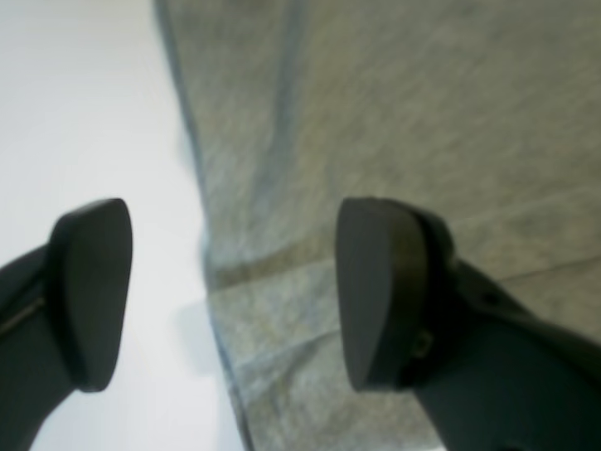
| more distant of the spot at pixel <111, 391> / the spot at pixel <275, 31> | The spot at pixel <275, 31> |
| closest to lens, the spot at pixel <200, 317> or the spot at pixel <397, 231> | The spot at pixel <397, 231> |
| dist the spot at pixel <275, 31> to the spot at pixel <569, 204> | 173 millimetres |
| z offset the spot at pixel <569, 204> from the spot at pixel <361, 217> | 138 millimetres |
